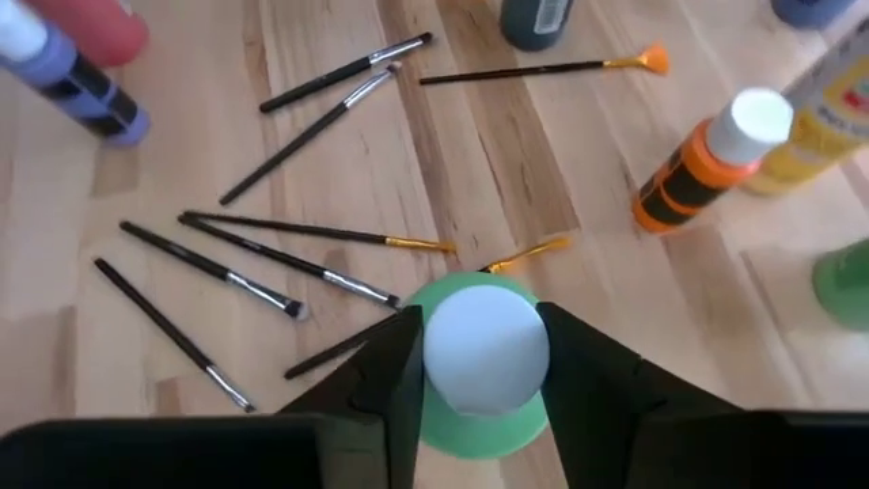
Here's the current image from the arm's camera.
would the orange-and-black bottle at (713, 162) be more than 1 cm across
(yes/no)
yes
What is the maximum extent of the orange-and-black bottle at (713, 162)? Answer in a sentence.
The longest measurement of the orange-and-black bottle at (713, 162) is around 9.9 cm.
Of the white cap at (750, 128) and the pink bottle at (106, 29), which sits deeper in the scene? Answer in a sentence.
Of the white cap at (750, 128) and the pink bottle at (106, 29), the more remote from the camera is the pink bottle.
